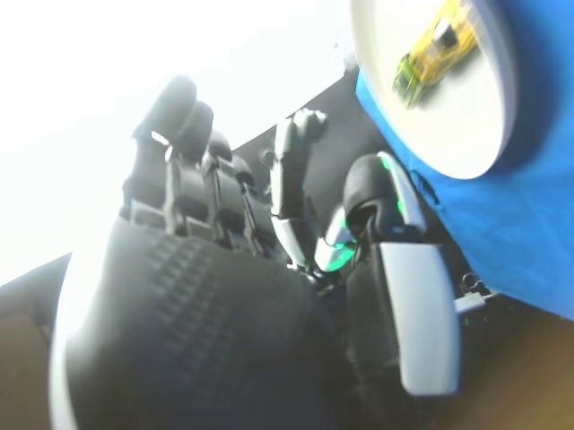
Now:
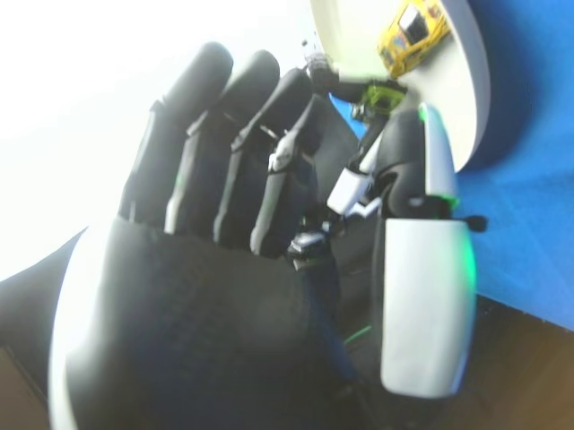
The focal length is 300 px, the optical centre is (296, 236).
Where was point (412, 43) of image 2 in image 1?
[443, 54]
